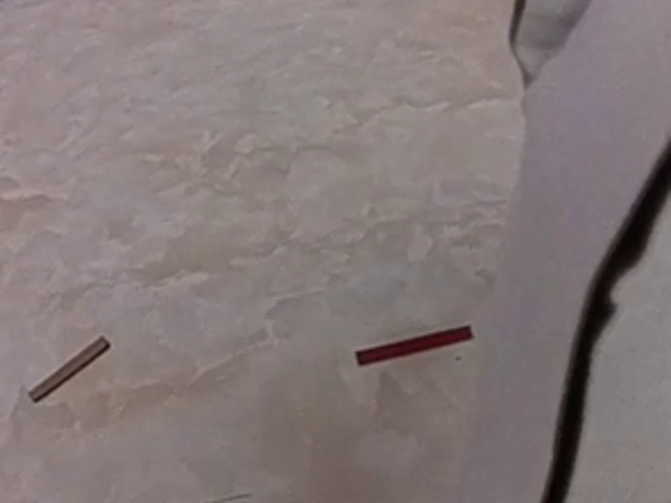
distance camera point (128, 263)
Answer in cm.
27.0
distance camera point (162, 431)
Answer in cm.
21.8
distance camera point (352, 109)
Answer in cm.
33.1
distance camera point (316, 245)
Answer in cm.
27.0
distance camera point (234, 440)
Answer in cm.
21.5
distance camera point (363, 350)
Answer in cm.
23.6
